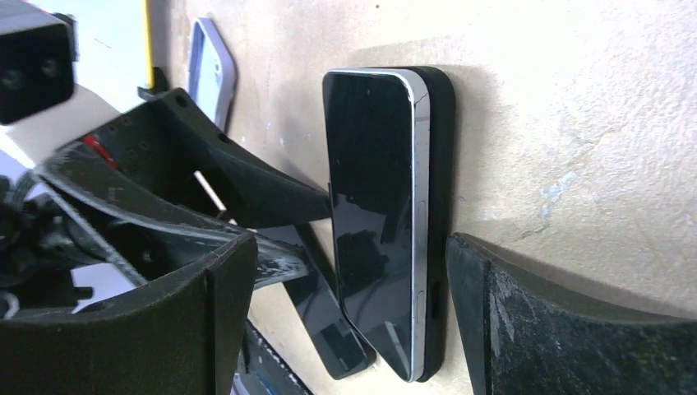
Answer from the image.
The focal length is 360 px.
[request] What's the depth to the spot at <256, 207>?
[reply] Looks like 224 millimeters.
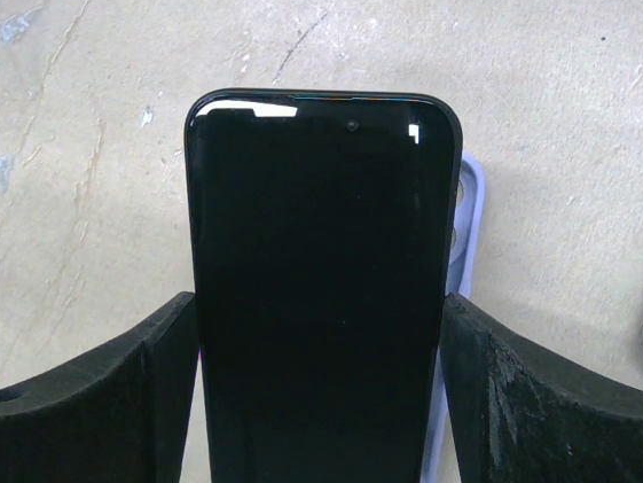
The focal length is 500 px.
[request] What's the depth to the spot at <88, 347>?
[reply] Looks like 236 millimeters.
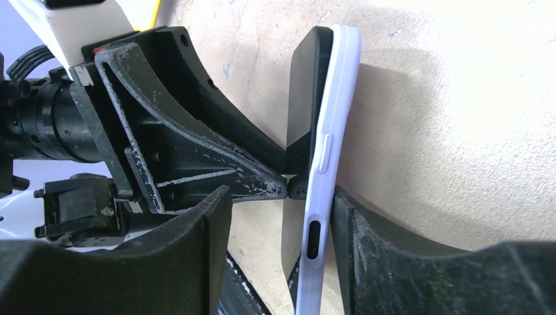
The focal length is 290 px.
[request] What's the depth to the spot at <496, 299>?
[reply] Looks like 38 millimeters.
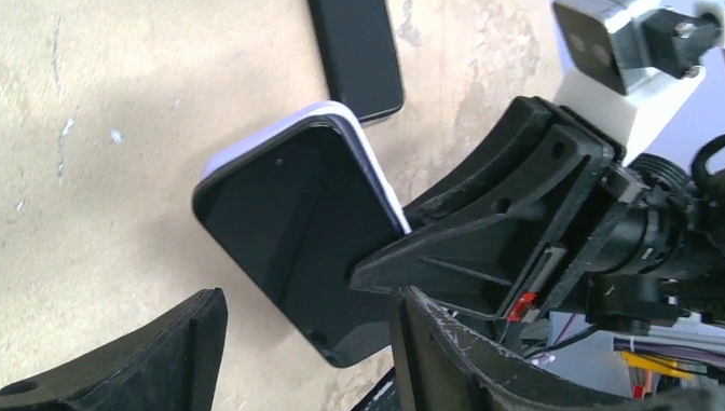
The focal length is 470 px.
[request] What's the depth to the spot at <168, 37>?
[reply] Looks like 242 millimeters.
